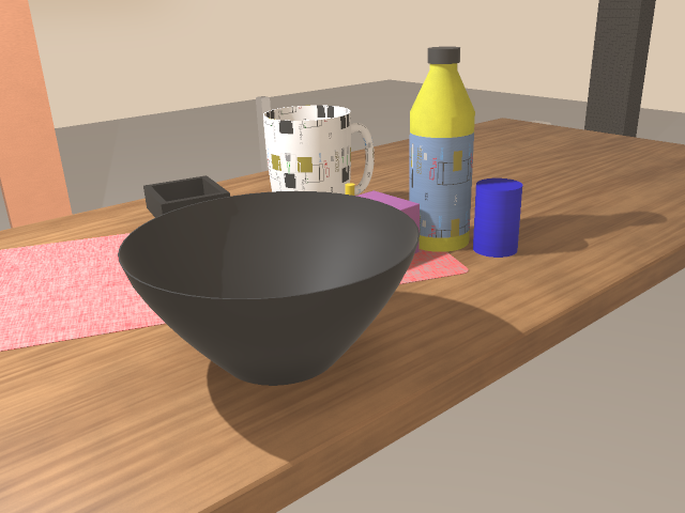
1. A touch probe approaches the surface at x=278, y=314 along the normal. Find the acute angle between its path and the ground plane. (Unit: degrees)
20
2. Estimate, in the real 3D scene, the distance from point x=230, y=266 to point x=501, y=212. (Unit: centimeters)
26.2
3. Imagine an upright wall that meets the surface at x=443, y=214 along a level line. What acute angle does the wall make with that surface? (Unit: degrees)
0
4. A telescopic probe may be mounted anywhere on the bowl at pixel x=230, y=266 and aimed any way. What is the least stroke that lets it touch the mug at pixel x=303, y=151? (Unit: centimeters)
14.5
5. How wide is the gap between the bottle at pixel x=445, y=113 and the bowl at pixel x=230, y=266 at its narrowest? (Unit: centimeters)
12.9
